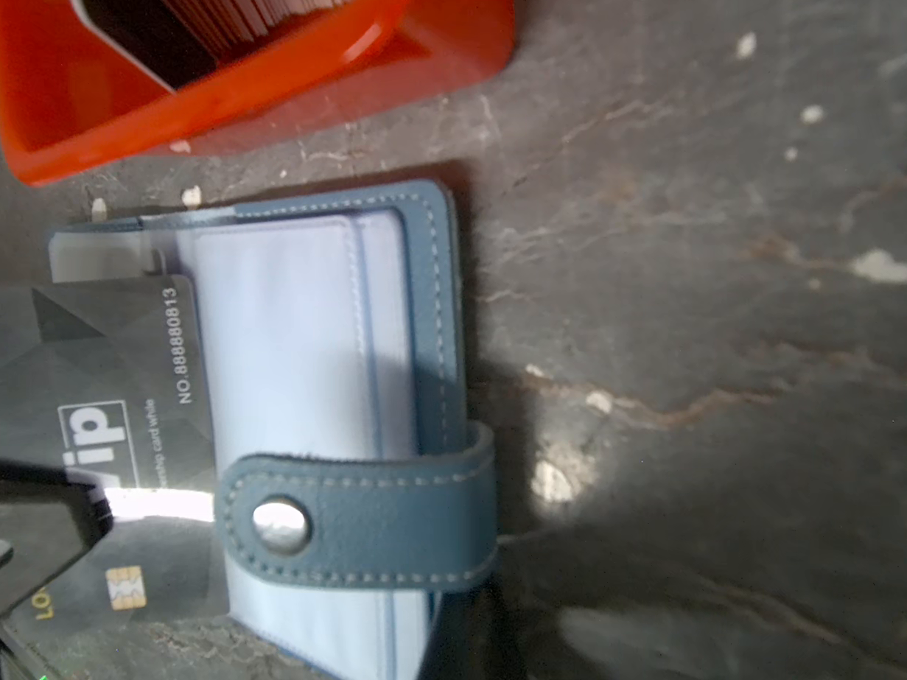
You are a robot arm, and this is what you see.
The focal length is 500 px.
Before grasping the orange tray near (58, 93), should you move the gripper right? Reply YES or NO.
NO
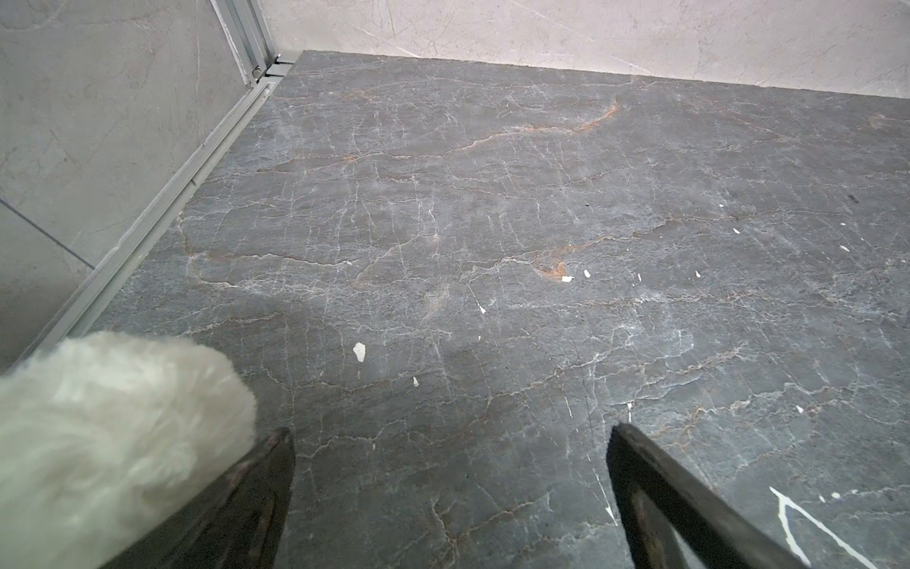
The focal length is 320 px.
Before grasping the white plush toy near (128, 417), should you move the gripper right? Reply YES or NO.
NO
